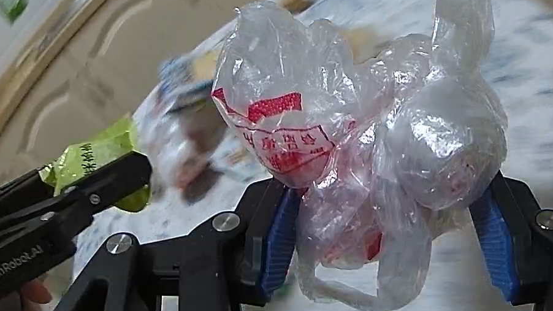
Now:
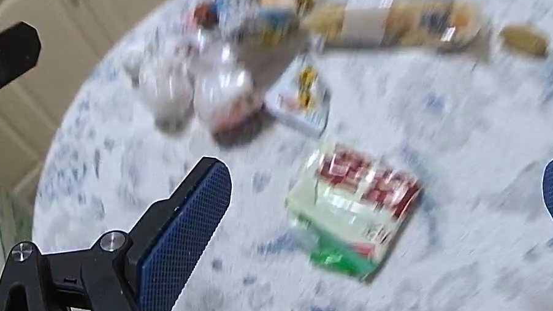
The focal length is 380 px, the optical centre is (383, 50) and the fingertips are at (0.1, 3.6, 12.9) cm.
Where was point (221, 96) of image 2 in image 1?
[170, 164]
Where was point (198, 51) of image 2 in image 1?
[163, 129]
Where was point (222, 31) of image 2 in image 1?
[167, 110]
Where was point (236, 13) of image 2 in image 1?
[171, 93]
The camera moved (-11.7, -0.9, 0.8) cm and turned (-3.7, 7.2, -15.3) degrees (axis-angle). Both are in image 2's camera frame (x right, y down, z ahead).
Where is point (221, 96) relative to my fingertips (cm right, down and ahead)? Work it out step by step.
Match in image 1: (170, 164)
Lens distortion: too large to triangulate
Estimated depth ≈ 24.5 cm
Right of the camera ≈ -11.3 cm
Down from the camera ≈ 3.2 cm
Offset = (right, down, depth) - fingertips = (-11.3, 3.2, 24.5) - (0.1, 3.6, 12.9) = (-11.4, -0.4, 11.6) cm
Between the fingers? no
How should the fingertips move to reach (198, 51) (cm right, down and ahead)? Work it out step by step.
Match in image 1: (163, 129)
Lens distortion: too large to triangulate
Estimated depth ≈ 28.0 cm
Right of the camera ≈ -14.9 cm
Down from the camera ≈ 0.0 cm
Offset = (right, down, depth) - fingertips = (-14.9, 0.0, 28.0) - (0.1, 3.6, 12.9) = (-15.0, -3.6, 15.1) cm
Between the fingers? no
